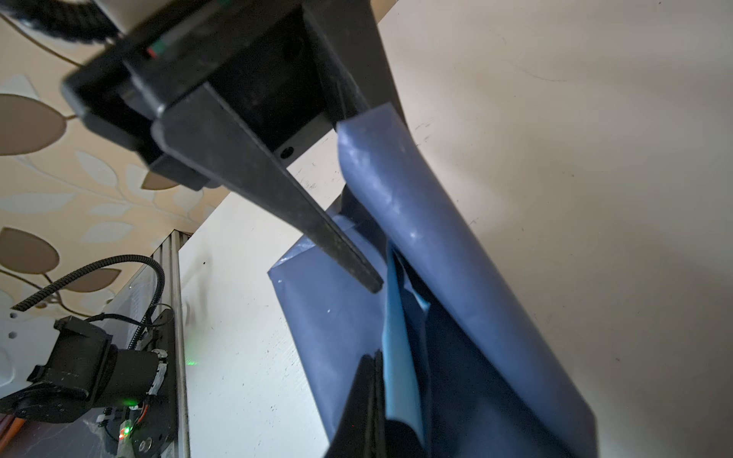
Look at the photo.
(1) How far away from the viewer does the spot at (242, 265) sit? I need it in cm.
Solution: Around 40 centimetres
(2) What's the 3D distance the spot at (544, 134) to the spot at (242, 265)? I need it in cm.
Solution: Around 42 centimetres
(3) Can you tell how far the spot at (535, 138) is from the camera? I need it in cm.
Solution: Around 25 centimetres
